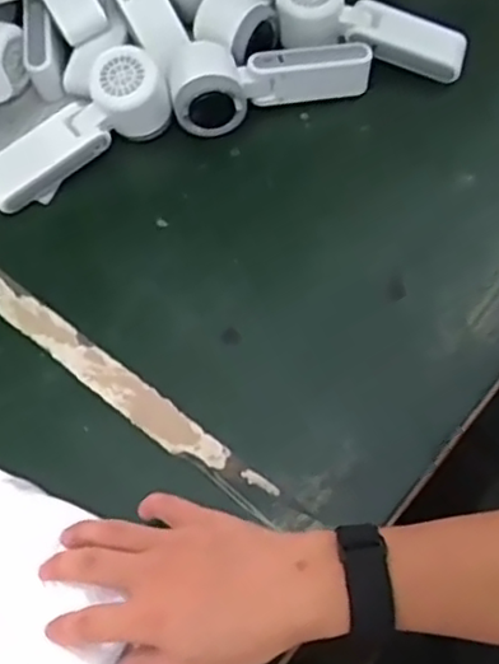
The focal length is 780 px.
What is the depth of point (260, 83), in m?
0.63
